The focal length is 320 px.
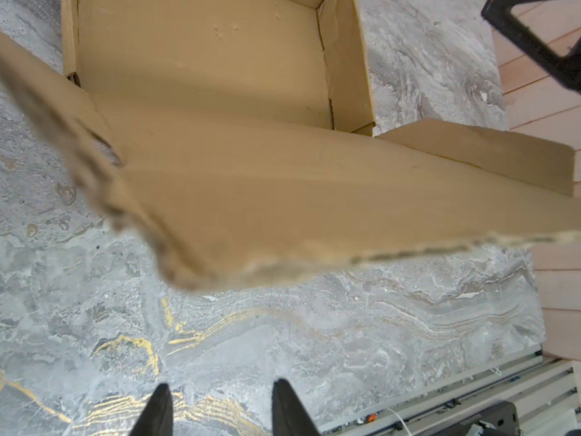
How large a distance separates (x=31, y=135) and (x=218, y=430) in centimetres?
26.1

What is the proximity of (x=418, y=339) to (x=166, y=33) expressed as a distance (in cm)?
42.4

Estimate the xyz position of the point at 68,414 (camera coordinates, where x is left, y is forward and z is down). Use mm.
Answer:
(152, 193, 126)

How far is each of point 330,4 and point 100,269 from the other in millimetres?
363

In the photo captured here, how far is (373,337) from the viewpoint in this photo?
38.4 centimetres

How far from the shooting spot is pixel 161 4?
10.85 inches

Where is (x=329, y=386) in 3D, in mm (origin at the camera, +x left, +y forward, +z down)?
(-35, 337, 158)

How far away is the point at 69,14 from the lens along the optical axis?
0.178 meters

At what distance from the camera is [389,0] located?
50.3 centimetres

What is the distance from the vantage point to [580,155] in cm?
66.4

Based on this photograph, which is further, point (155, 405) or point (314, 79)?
point (314, 79)

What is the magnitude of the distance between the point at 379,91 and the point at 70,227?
405 millimetres

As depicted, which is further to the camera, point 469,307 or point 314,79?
point 469,307

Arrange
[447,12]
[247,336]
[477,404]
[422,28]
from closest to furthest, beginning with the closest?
[247,336]
[477,404]
[422,28]
[447,12]

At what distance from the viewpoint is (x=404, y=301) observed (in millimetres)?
426

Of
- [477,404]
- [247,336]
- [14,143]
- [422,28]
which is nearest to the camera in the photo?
[14,143]

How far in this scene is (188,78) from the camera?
282 mm

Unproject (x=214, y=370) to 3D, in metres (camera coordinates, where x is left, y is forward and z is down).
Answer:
(0.065, 0.263, 0.120)

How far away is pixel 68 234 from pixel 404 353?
38.1 cm

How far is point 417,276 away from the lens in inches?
17.67

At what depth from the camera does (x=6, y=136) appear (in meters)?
0.188

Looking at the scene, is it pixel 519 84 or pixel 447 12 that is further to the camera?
pixel 519 84

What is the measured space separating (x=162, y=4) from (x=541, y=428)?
0.740 meters
